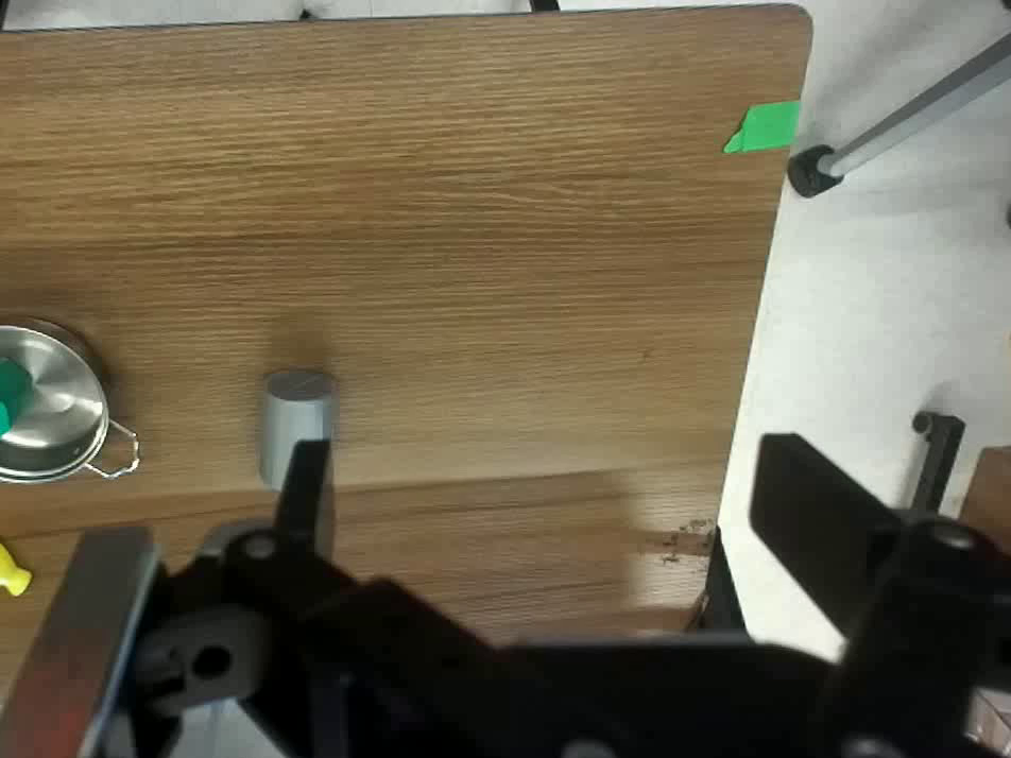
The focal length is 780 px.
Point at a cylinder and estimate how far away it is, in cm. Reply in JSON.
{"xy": [302, 391], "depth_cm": 44.6}
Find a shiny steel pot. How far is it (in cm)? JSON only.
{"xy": [51, 444], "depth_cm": 46.5}
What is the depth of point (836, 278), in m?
1.25
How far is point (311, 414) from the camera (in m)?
0.44
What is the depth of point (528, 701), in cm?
7.5
